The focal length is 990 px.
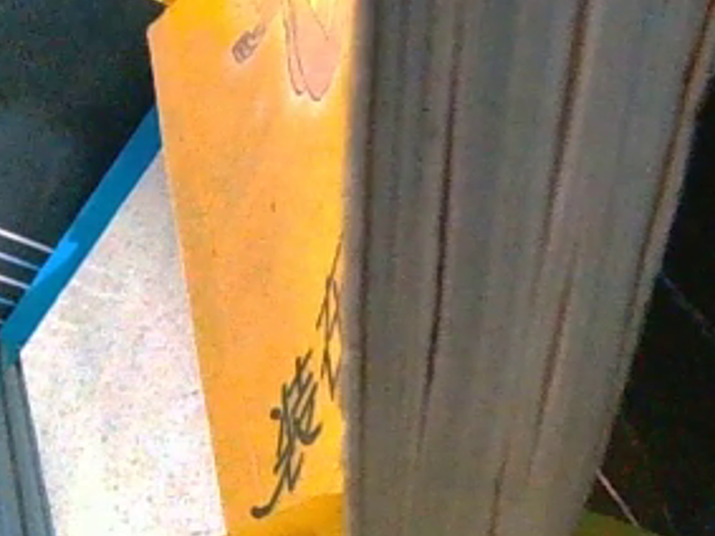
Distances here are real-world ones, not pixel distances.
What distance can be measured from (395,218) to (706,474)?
94mm

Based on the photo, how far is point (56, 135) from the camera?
731mm

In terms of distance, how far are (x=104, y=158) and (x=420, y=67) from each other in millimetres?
738

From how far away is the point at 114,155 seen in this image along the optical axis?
757 mm

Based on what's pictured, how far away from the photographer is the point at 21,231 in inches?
30.19

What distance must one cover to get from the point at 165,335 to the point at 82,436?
9.1 cm

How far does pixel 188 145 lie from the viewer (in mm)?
197

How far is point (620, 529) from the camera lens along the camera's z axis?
0.270 feet

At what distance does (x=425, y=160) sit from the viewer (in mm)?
50

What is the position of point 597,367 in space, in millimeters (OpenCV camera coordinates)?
(14, 6, 57)

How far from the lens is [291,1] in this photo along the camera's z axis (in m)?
0.176

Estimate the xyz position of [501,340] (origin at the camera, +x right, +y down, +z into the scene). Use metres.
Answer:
(0.008, 0.004, 0.055)

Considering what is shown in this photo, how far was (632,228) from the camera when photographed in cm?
5.3

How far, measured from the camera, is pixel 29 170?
2.433 ft

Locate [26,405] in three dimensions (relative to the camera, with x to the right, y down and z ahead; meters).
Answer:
(-0.230, 0.095, 0.717)

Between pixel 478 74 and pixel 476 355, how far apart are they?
16mm

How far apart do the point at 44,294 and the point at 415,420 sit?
753 mm
